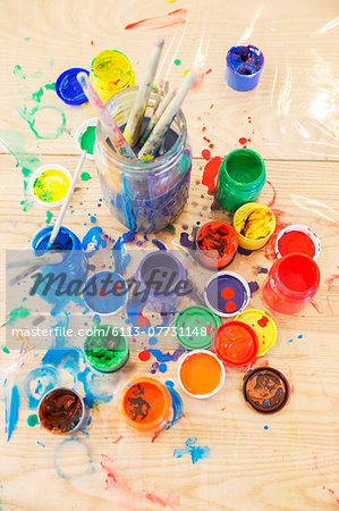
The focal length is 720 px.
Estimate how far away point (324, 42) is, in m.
0.737
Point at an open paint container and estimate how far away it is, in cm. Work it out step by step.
Position in the image: (146, 404)
Edge pixels: (135, 379), (158, 432)
Span in pixels = sqrt((158 - 135)^2 + (432 - 379)^2) = 58 px
Physical span: about 4.9 cm
Depth = focal length * physical span / span in pixels = 720 * 4.9 / 58 = 60.8 cm
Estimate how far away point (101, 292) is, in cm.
65.7
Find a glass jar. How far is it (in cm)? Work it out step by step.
Position in the image: (143, 178)
Edge pixels: (121, 91), (158, 229)
Span in pixels = sqrt((158 - 121)^2 + (229 - 91)^2) = 143 px
Physical span: about 12.2 cm
Depth = focal length * physical span / span in pixels = 720 * 12.2 / 143 = 61.4 cm
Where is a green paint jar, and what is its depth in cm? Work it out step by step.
Position in the image: (239, 178)
Edge pixels: (226, 210), (253, 151)
Span in pixels = sqrt((253 - 226)^2 + (210 - 151)^2) = 65 px
Physical span: about 6.0 cm
Depth = focal length * physical span / span in pixels = 720 * 6.0 / 65 = 66.5 cm
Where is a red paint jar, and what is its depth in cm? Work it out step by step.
Position in the image: (291, 283)
Edge pixels: (274, 309), (308, 256)
Span in pixels = sqrt((308 - 274)^2 + (309 - 256)^2) = 63 px
Physical span: about 5.6 cm
Depth = focal length * physical span / span in pixels = 720 * 5.6 / 63 = 64.0 cm
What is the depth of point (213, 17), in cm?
74.3
